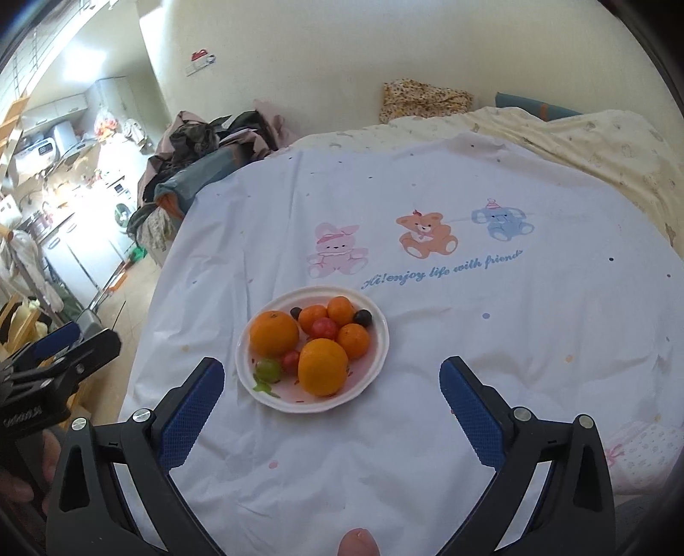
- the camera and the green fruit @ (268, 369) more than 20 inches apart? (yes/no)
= No
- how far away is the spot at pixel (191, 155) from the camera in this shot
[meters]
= 0.780
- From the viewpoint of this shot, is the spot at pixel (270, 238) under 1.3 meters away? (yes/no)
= Yes
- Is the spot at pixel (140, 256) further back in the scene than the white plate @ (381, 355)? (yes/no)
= Yes
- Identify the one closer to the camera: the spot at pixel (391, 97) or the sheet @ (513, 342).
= sheet @ (513, 342)
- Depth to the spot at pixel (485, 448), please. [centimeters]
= 6.3
